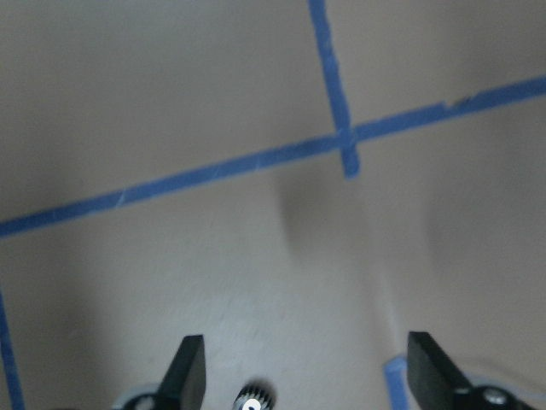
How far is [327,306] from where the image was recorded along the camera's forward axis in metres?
0.228

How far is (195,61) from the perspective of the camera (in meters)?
0.236

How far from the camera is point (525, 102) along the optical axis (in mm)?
210

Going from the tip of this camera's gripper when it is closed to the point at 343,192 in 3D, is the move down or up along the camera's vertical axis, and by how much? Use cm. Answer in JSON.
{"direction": "up", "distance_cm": 6.5}

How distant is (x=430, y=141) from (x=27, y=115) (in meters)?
0.248

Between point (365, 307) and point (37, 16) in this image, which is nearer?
point (365, 307)

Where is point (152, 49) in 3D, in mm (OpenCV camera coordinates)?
(-74, -94, 240)

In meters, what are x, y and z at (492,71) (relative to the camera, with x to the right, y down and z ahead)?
(0.117, -0.072, 0.212)

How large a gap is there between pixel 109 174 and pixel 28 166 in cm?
5.7

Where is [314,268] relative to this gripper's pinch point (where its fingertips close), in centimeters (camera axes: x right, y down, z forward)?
(1.1, -2.1, 6.8)

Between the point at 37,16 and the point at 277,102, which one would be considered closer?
the point at 277,102

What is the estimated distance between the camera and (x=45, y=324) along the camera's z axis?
25.5cm

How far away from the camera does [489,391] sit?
10.4cm

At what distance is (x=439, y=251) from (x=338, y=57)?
122 mm

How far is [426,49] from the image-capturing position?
0.217 m

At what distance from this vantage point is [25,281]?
0.256 m

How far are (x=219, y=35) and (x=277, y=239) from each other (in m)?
0.125

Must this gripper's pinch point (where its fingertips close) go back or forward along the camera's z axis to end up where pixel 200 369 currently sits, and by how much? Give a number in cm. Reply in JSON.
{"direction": "back", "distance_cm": 2.0}

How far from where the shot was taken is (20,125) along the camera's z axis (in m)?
0.255

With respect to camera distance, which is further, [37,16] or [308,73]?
[37,16]

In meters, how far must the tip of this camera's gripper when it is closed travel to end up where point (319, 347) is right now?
0.074

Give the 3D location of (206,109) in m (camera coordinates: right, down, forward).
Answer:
(-0.041, -0.057, 0.236)

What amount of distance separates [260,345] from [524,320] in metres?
0.146

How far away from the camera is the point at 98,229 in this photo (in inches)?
9.77

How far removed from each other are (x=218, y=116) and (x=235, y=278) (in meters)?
0.097
